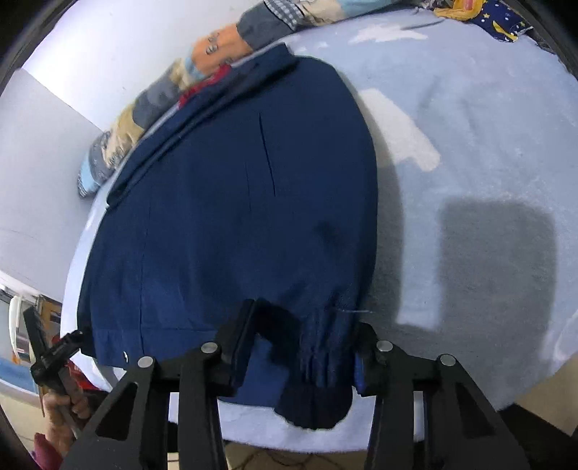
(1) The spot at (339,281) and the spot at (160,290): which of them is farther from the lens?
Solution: the spot at (160,290)
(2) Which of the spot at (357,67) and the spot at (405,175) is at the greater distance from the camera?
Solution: the spot at (357,67)
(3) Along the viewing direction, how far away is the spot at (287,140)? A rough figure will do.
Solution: 0.17 m
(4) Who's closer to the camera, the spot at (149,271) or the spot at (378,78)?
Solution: the spot at (378,78)
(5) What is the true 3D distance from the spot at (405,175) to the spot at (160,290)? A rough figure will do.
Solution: 0.22 m
